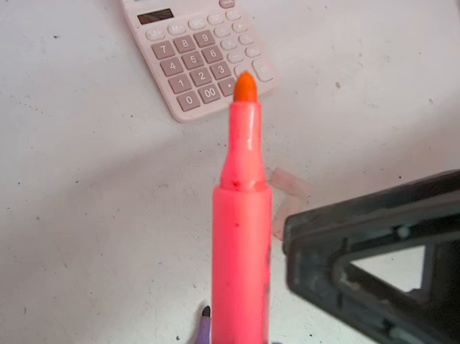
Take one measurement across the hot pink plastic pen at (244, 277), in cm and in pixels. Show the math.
Physical size ~ 1.4 cm
Endpoints: (212, 277), (269, 278)
Size in the image = sqrt((269 - 212)**2 + (278 - 277)**2) = 57 px
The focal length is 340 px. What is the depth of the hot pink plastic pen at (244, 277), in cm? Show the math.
Depth = focal length * physical size / size in the image = 340 * 1.4 / 57 = 8.4 cm
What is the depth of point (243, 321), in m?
0.081
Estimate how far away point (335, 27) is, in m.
0.421
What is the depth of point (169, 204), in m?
0.276
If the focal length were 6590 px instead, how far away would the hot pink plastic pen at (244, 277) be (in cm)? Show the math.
Depth = focal length * physical size / size in the image = 6590 * 1.4 / 57 = 161.9 cm
